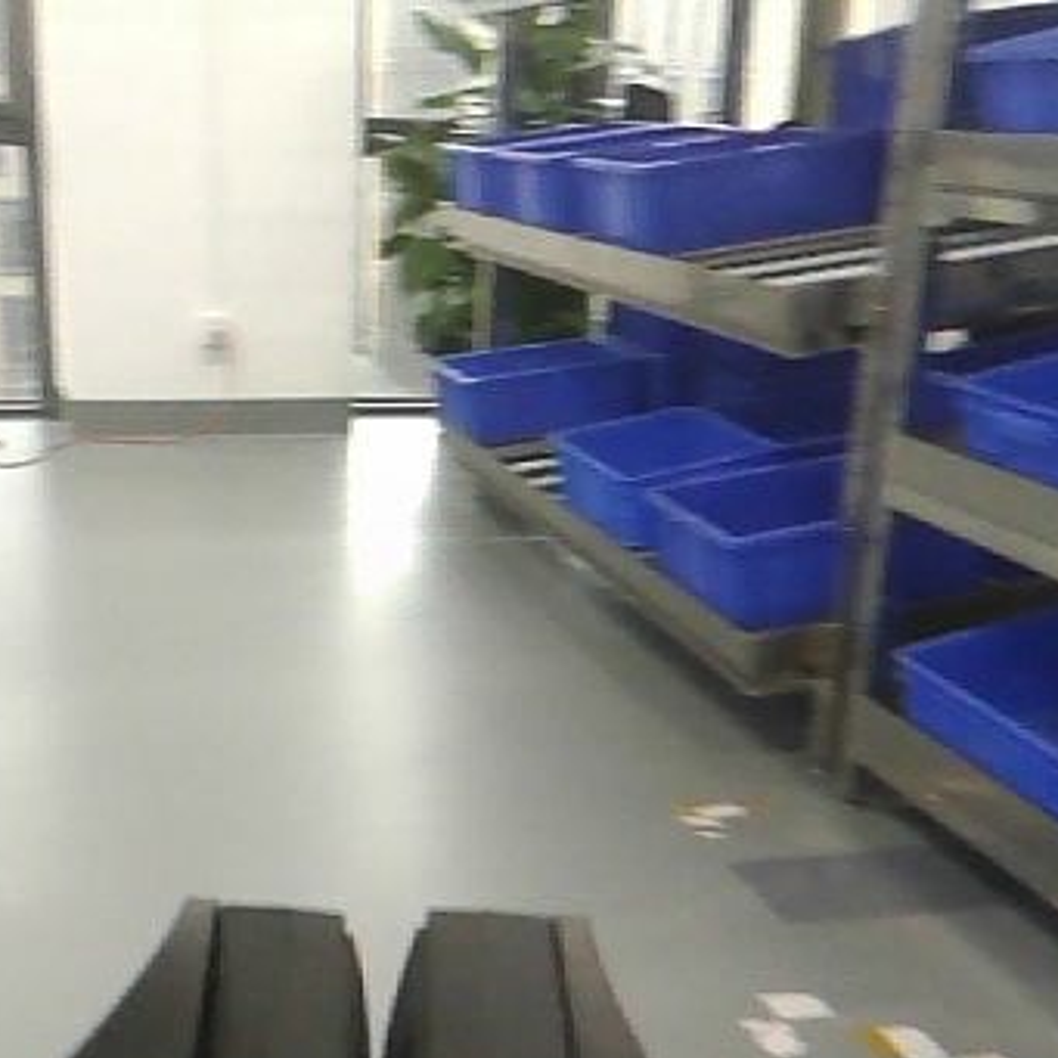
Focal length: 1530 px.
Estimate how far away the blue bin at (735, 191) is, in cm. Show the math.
Physical size: about 15.7 cm
Edges: (729, 144), (743, 239)
Size in the image = sqrt((743 - 729)^2 + (239 - 144)^2) = 96 px
Distance = focal length * physical size / size in the image = 1530 * 15.7 / 96 = 250.2 cm
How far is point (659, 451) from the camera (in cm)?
306.1
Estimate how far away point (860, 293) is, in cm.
222.2
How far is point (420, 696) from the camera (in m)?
2.582
